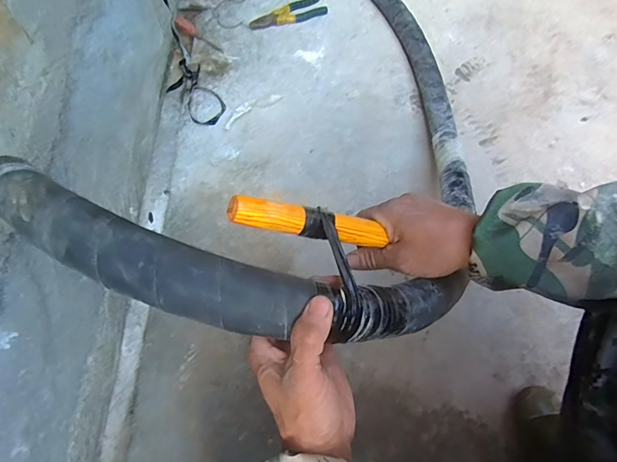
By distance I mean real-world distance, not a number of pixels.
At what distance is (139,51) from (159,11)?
157mm

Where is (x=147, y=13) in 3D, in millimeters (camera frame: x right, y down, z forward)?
(-322, -435, 805)

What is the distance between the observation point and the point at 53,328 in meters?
0.52

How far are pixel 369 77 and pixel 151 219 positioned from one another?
57.8 cm

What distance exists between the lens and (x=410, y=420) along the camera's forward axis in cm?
64.8

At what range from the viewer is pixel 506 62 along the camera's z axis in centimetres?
96.1

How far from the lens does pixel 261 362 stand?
307mm

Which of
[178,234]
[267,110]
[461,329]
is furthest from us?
[267,110]

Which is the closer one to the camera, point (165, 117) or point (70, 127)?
point (70, 127)

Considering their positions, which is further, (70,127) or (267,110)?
(267,110)

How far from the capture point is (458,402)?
66.2 cm

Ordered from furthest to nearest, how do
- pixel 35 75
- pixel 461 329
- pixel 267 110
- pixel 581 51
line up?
1. pixel 581 51
2. pixel 267 110
3. pixel 461 329
4. pixel 35 75

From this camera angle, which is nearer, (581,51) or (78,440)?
(78,440)

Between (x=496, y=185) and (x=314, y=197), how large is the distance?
37.1 centimetres

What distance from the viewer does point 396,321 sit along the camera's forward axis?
0.34 meters

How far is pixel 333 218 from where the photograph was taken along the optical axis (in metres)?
0.35

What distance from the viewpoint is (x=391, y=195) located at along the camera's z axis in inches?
32.32

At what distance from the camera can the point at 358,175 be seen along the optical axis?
0.83 meters

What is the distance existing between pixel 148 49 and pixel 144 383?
0.64 metres

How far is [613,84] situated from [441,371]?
78.1cm

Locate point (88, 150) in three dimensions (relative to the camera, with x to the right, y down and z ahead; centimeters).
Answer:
(-32.6, -11.9, 59.7)

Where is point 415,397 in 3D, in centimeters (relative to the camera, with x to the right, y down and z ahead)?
(17.2, 26.8, 66.0)

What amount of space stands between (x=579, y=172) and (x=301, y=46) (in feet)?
2.19
